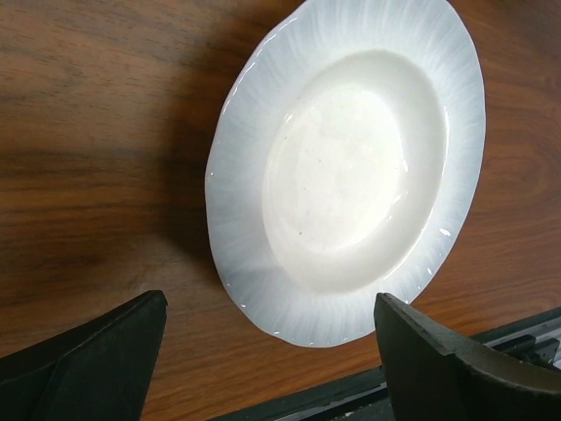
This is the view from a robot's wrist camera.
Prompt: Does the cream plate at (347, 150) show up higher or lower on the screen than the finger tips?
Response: higher

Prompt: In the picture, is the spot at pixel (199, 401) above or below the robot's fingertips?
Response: below

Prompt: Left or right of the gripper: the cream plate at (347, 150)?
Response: right

